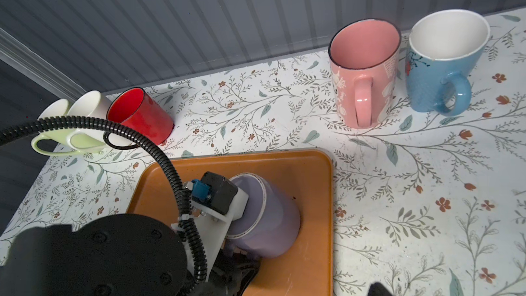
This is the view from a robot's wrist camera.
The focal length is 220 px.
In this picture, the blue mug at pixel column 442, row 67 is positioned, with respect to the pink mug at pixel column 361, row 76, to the right.
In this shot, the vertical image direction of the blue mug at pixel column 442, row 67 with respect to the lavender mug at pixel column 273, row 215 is up.
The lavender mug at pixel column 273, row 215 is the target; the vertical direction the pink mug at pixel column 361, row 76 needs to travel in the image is down.
